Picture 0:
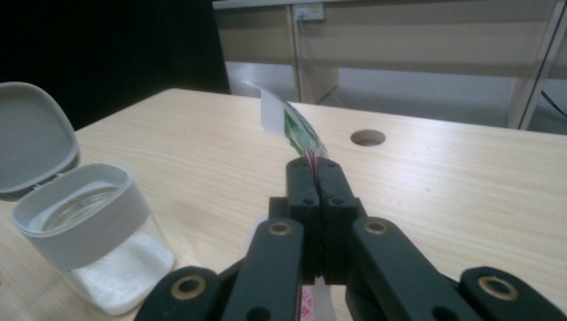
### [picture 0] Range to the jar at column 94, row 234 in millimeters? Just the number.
198

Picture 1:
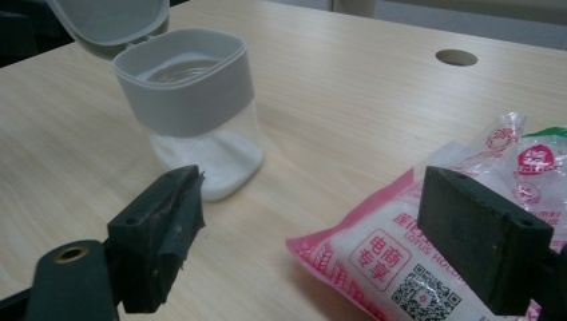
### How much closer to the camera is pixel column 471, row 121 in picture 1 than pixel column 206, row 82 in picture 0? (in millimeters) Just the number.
1175

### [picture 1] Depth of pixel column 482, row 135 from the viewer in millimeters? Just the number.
188

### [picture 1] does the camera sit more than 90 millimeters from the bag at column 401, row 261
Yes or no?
yes

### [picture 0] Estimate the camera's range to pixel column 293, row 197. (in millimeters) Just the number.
83

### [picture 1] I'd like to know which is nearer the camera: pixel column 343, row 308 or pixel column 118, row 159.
pixel column 343, row 308

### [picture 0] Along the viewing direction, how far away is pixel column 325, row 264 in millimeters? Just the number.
79

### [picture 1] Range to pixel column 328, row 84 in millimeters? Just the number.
343

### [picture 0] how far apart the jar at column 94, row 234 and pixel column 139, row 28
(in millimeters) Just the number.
1208

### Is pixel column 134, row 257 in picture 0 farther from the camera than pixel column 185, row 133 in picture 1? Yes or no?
yes

